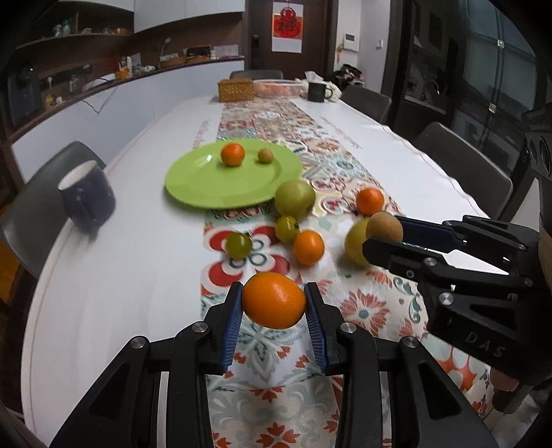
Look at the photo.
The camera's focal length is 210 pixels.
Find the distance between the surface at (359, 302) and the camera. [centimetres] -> 18.5 cm
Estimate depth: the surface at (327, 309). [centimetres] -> 9.5 cm
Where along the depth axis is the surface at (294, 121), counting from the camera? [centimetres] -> 56.1 cm
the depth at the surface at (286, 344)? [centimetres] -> 15.8 cm
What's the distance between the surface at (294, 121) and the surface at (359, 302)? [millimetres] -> 548 mm
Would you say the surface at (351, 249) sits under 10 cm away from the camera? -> no
